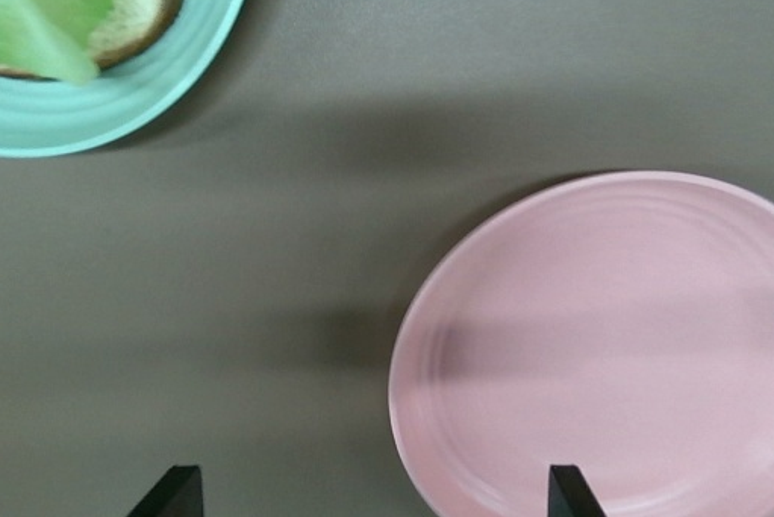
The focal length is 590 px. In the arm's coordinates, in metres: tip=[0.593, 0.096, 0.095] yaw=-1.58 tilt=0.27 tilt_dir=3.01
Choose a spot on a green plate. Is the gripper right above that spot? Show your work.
Green plate: pixel (153, 68)
Where the gripper would land: (397, 312)
Error right in the image: about -0.090 m
Error up in the image: about 0.106 m
Image right, in the arm's axes = (cos(yaw), sin(yaw)) = (cos(-1.58), sin(-1.58)) = (-0.009, -1.000)
Image up, in the arm's axes = (-sin(yaw), cos(yaw)) = (1.000, -0.009)
Move = error right * image right + error up * image up = -0.090 * (-0.009, -1.000) + 0.106 * (1.000, -0.009) = (0.107, 0.089) m
Target = tip + move = (0.593, 0.096) + (0.107, 0.089) = (0.700, 0.185) m
Distance to move = sqrt(0.107^2 + 0.089^2) = 0.139 m
Lined up (within 0.02 m)? 0.139 >= 0.02, so no
